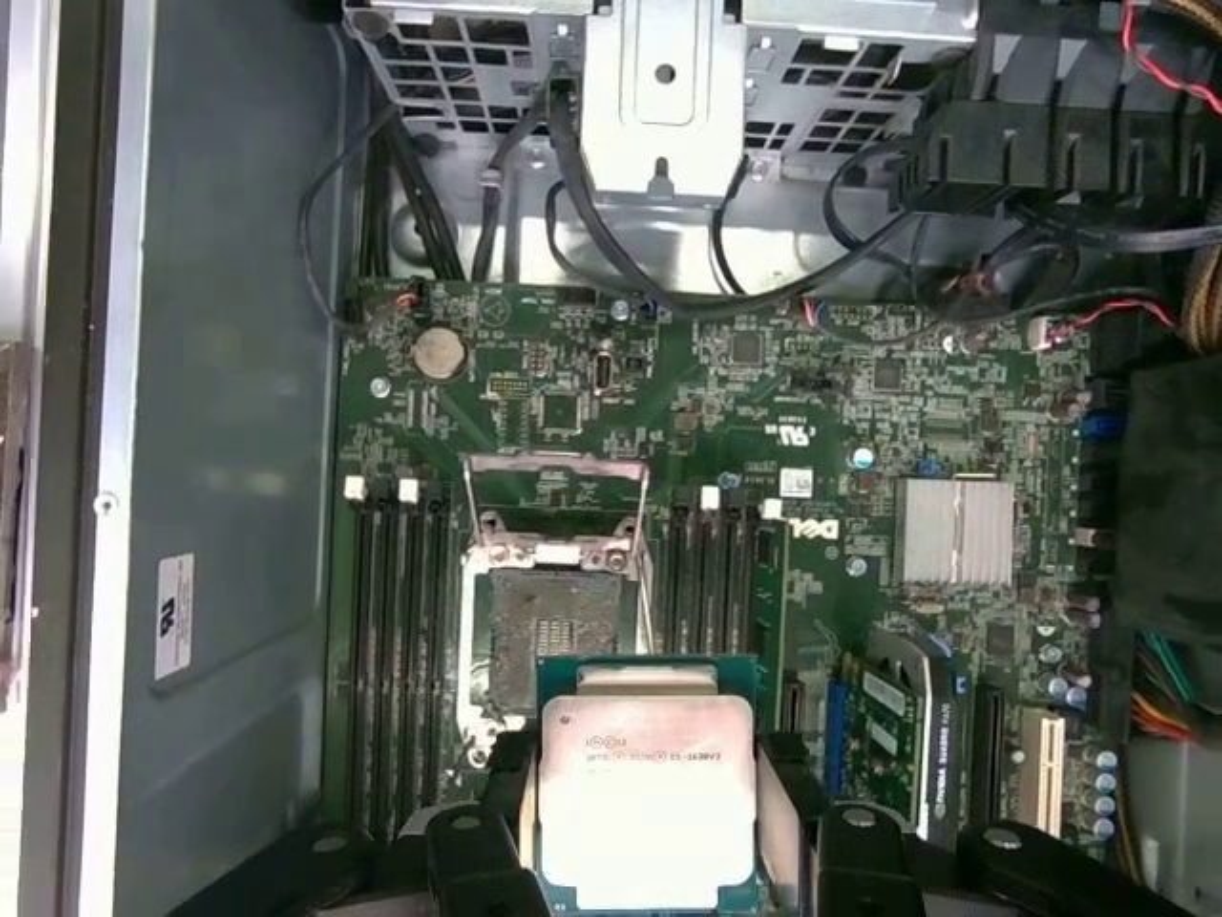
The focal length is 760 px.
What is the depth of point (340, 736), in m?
0.30
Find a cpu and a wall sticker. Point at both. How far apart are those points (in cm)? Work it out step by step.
Cpu: pixel (648, 793), depth ≈ 15.2 cm
Wall sticker: pixel (174, 618), depth ≈ 19.3 cm
Offset across the image ≈ 12.2 cm
Depth offset = 19.3 − 15.2 = 4.1 cm
Straight-line distance = √(offset across the image² + depth offset²) = √(12.2² + 4.1²) = 12.9 cm
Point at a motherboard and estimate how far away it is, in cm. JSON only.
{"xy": [766, 413], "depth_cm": 30.6}
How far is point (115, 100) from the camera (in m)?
0.15
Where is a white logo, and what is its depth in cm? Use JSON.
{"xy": [821, 530], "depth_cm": 30.6}
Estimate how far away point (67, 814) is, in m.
0.15
